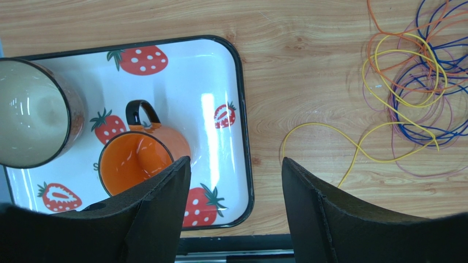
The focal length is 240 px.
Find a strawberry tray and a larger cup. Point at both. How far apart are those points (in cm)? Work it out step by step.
Strawberry tray: at (181, 71), depth ≈ 32.5 cm
Larger cup: at (33, 115), depth ≈ 32.3 cm
Difference across the image ≈ 21.4 cm
Depth difference = 32.5 - 32.3 = 0.2 cm
Straight-line distance = √(difference across the image² + depth difference²) = √(21.4² + 0.2²) = 21.4 cm
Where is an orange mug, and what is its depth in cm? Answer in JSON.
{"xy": [132, 162], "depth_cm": 32.0}
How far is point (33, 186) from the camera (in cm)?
35.8
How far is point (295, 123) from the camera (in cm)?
33.4
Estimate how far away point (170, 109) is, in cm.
33.4
